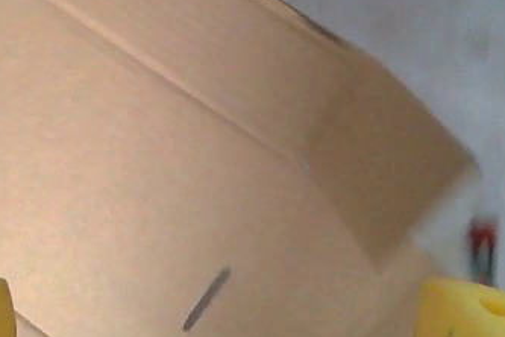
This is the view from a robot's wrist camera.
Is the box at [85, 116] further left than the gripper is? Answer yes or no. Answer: yes
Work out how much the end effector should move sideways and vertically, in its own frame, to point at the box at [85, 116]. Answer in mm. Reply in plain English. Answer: The in-plane displacement from the gripper axis to the box at [85, 116] amounts to 51mm left and 44mm down.
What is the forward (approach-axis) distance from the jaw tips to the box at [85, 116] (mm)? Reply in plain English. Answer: The along-axis distance from the fingertips to the box at [85, 116] works out to 143mm.
